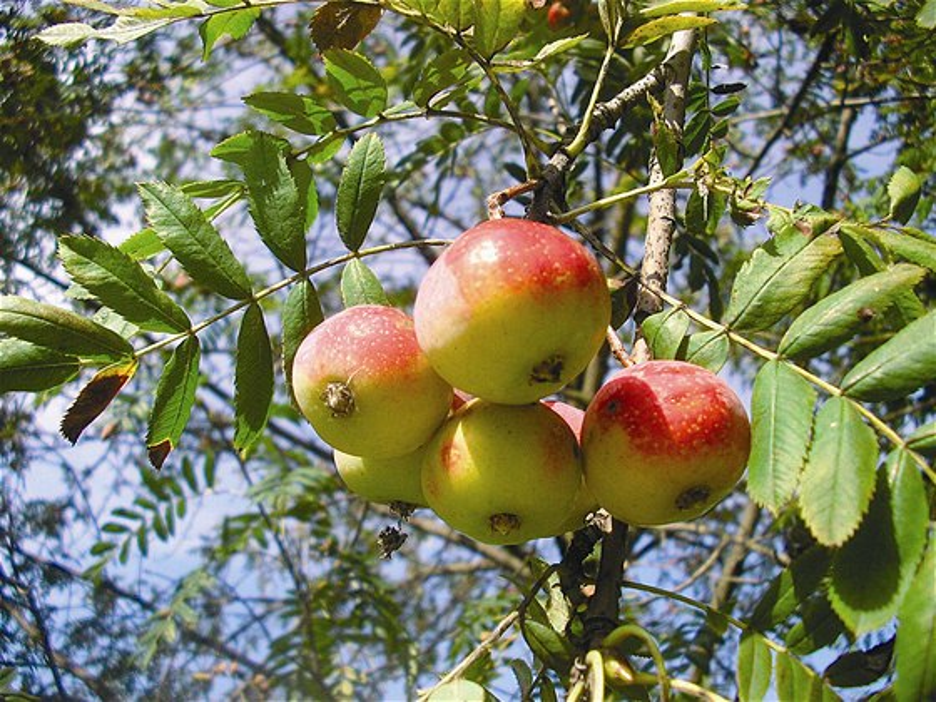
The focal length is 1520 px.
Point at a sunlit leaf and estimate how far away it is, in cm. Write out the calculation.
Pixel: (251, 380)
Opposite edges: (244, 453), (254, 303)
Size in pixels = √((254 - 244)² + (453 - 303)²) = 150 px
Actual size ≈ 2.8 cm
Distance = focal length × actual size / size in pixels = 1520 × 2.8 / 150 = 28.4 cm
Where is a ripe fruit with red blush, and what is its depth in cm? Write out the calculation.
Pixel: (512, 311)
Opposite edges: (420, 343), (604, 279)
Size in pixels = √((604 - 420)² + (343 - 279)²) = 195 px
Actual size ≈ 3.1 cm
Distance = focal length × actual size / size in pixels = 1520 × 3.1 / 195 = 24.2 cm
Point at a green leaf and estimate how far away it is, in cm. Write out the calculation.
Pixel: (871, 567)
Opposite edges: (856, 635), (886, 475)
Size in pixels = √((886 - 856)² + (635 - 475)²) = 163 px
Actual size ≈ 2.4 cm
Distance = focal length × actual size / size in pixels = 1520 × 2.4 / 163 = 22.4 cm
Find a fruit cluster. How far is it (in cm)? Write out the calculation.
Pixel: (497, 386)
Opposite edges: (300, 346), (744, 453)
Size in pixels = √((744 - 300)² + (453 - 346)²) = 457 px
Actual size ≈ 7.6 cm
Distance = focal length × actual size / size in pixels = 1520 × 7.6 / 457 = 25.3 cm
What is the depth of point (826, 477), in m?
0.23
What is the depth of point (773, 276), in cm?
27.0
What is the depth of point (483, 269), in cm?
24.3
